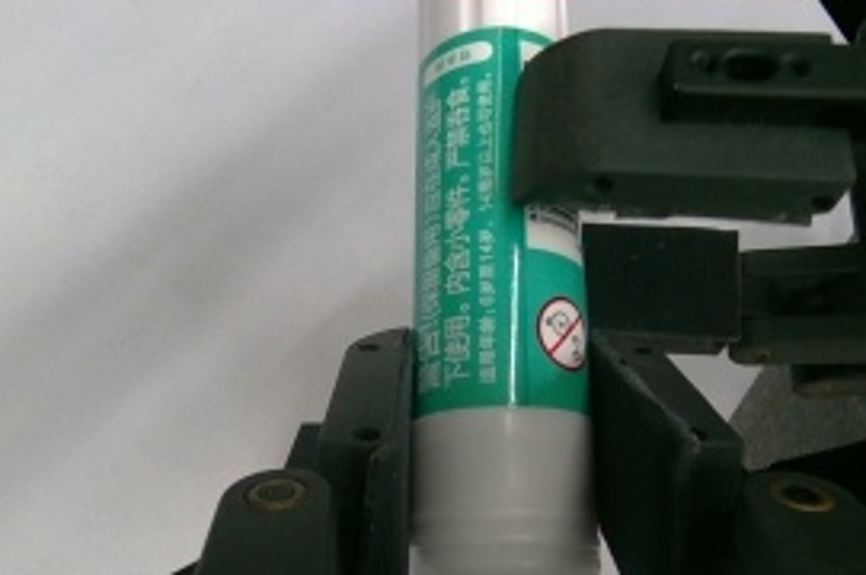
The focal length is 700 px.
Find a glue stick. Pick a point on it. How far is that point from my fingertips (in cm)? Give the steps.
Where the fingertips would meet: pixel (512, 396), depth ≈ 11.2 cm
Glue stick: pixel (503, 528), depth ≈ 7.7 cm
Ahead = object depth - fingertip depth = 7.7 - 11.2 = -3.5 cm
Right of the fingertips ≈ -0.4 cm
Down from the fingertips ≈ 1.4 cm
Distance = sqrt(ahead^2 + right^2 + down^2) = sqrt((-3.5)^2 + (-0.4)^2 + 1.4^2) = 3.8 cm
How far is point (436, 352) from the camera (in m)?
0.085
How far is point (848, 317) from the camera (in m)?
0.125
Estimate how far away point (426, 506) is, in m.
0.082
